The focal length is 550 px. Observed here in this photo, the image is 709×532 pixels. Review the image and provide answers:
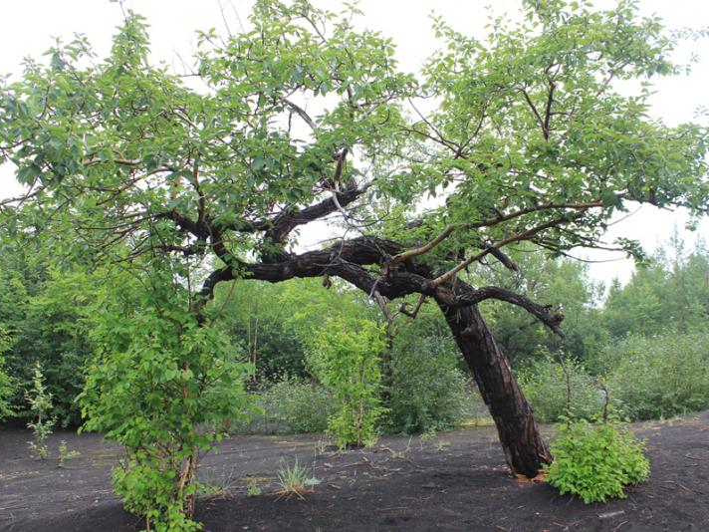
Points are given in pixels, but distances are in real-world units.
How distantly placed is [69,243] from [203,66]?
1.52 meters

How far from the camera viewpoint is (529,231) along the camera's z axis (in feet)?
12.5

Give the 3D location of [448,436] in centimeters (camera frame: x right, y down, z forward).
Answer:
(156, 282, 911)

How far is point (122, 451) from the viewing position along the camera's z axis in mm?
9043

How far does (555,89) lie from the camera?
4.27 metres

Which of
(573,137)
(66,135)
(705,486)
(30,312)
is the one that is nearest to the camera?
(66,135)

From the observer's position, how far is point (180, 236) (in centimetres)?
397

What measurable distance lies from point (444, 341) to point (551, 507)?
636 cm

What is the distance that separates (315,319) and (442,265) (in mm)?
6918

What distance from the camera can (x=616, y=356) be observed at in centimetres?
1506

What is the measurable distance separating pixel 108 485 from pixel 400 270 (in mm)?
4094

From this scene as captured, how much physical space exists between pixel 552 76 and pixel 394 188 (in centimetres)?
149

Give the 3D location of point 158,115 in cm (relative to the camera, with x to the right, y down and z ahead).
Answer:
(-124, -96, 351)

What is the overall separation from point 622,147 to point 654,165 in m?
0.19

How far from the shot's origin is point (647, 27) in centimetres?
407

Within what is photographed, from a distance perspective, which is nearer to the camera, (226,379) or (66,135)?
(66,135)

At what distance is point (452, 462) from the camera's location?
233 inches

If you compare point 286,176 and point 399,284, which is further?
point 399,284

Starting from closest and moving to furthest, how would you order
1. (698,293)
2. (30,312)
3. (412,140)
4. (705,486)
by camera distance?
(705,486) → (412,140) → (30,312) → (698,293)

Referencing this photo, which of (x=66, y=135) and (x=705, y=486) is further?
(x=705, y=486)

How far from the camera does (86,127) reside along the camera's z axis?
3062mm

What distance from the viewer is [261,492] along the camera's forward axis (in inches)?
188

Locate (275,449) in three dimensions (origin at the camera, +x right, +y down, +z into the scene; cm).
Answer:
(-122, 284, 855)
